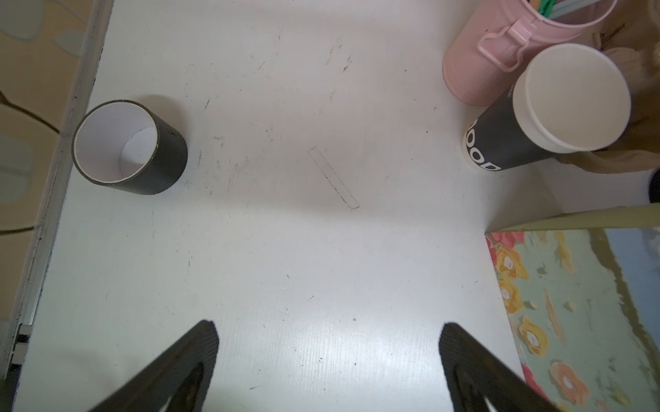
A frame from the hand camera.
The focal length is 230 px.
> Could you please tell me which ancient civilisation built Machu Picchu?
The Inca
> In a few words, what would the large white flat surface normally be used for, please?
Working or putting things on
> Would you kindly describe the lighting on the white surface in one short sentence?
The light is soft, with a brighter glare towards the bottom of the photo.
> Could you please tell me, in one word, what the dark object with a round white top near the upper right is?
Cup
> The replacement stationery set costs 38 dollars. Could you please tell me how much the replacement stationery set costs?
38 dollars
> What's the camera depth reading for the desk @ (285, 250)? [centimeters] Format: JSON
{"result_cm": 27.3}
